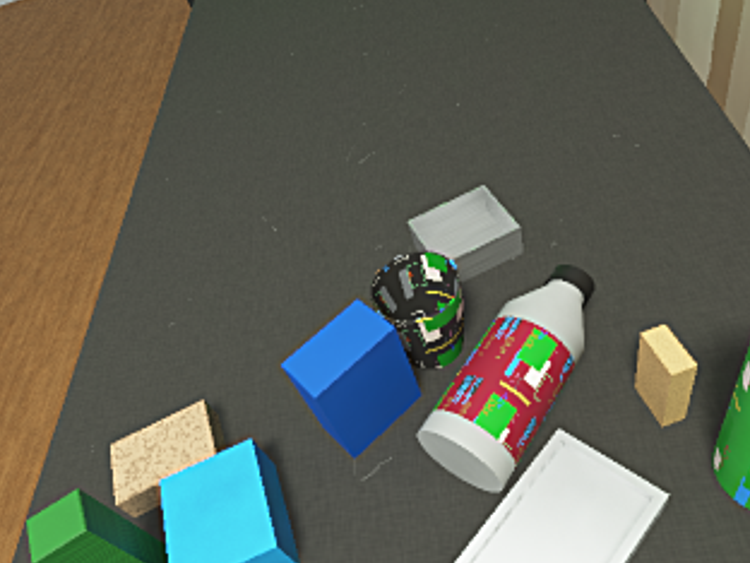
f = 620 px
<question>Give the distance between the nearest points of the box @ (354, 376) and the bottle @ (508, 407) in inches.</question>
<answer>1</answer>
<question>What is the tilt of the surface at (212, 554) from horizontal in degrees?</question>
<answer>0</answer>
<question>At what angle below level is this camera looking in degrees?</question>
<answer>46</answer>
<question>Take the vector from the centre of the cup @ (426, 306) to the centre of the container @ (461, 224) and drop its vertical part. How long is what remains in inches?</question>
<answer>4</answer>
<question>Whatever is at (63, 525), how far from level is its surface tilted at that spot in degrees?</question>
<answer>1</answer>
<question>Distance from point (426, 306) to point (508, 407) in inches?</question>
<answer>5</answer>
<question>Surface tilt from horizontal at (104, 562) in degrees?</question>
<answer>90</answer>
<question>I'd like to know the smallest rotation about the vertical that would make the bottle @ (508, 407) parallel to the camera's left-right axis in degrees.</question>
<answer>54</answer>
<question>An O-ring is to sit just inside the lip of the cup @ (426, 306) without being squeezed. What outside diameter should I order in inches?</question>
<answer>2</answer>
